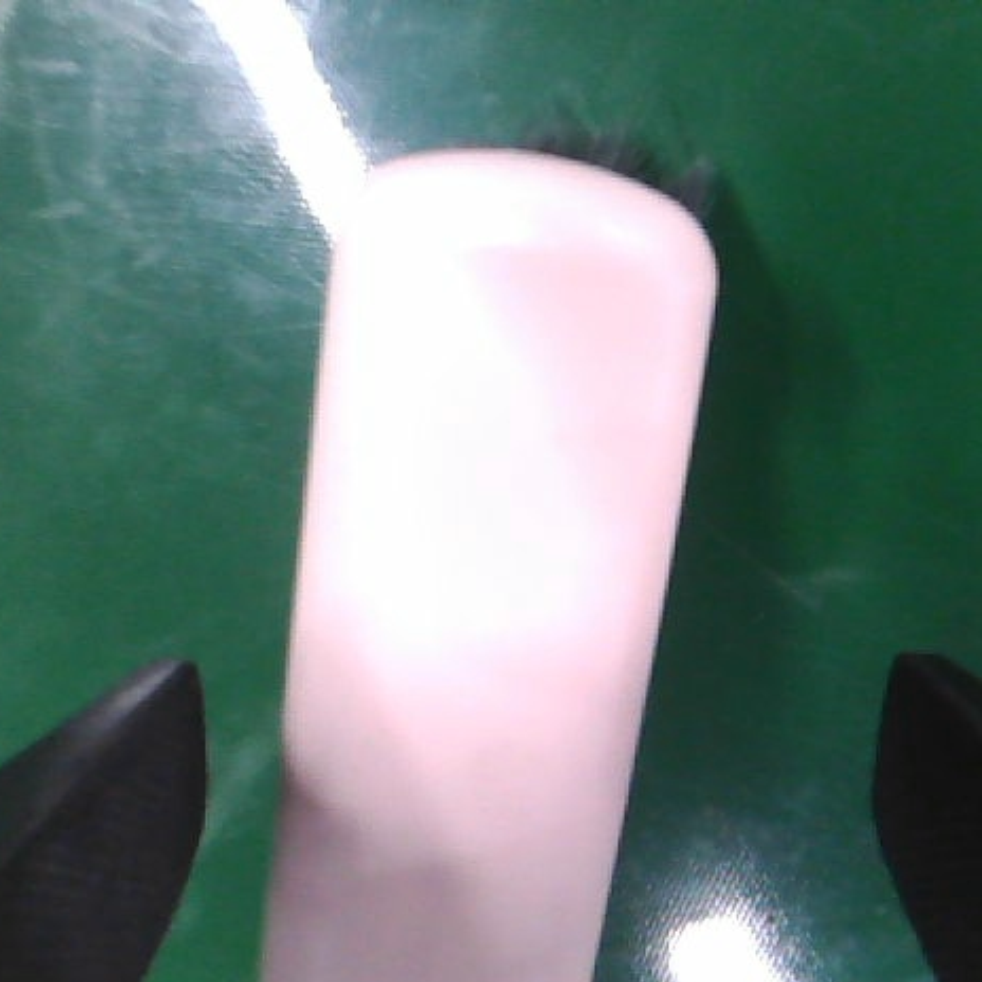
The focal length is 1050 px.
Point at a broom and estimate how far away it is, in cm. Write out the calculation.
Pixel: (492, 595)
Edges: (298, 573), (661, 614)
Size in pixels = √((661 - 298)² + (614 - 573)²) = 365 px
Real size ≈ 3.9 cm
Distance from the camera = focal length × real size / size in pixels = 1050 × 3.9 / 365 = 11.2 cm
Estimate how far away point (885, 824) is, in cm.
12.0
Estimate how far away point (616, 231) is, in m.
0.096
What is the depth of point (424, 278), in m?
0.099
